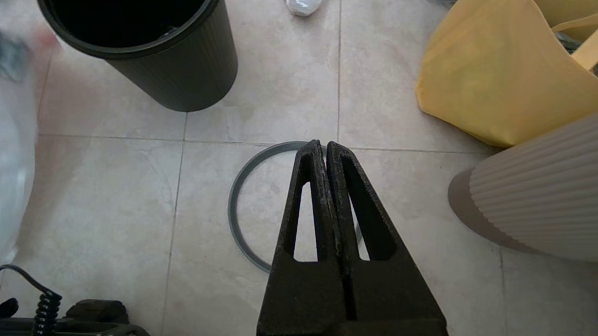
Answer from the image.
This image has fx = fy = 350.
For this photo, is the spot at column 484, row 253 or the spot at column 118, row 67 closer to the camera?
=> The spot at column 118, row 67.
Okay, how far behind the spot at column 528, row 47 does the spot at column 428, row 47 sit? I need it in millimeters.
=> 231 mm.
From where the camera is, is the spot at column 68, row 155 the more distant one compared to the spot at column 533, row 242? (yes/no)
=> Yes.
